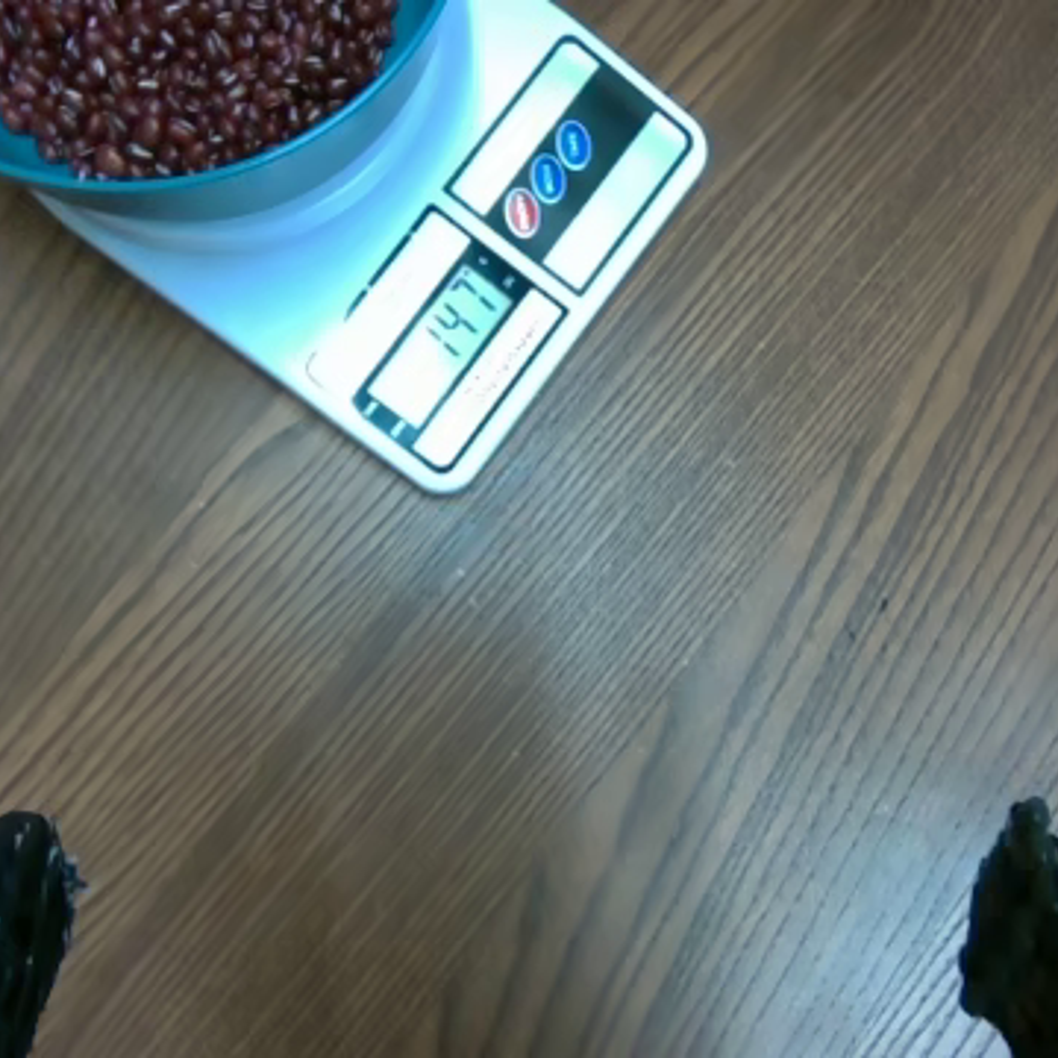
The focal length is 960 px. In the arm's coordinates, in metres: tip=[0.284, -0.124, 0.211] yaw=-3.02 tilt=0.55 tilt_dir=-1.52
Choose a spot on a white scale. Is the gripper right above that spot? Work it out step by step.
White scale: at (409, 289)
Going straight down, the gripper lands at: (502, 697)
Offset right in the picture: about -0.032 m
Offset up in the picture: about 0.128 m
Picture right, in the arm's axes = (cos(yaw), sin(yaw)) = (cos(-3.02), sin(-3.02)) = (-0.993, -0.121)
Picture up, in the arm's axes = (-sin(yaw), cos(yaw)) = (0.121, -0.993)
Move = offset right * picture right + offset up * picture up = -0.032 * (-0.993, -0.121) + 0.128 * (0.121, -0.993) = (0.047, -0.123) m
Target = tip + move = (0.284, -0.124) + (0.047, -0.123) = (0.331, -0.247) m
Distance to move = sqrt(0.047^2 + (-0.123)^2) = 0.132 m
Lined up (within 0.02 m)? 0.132 >= 0.02, so no
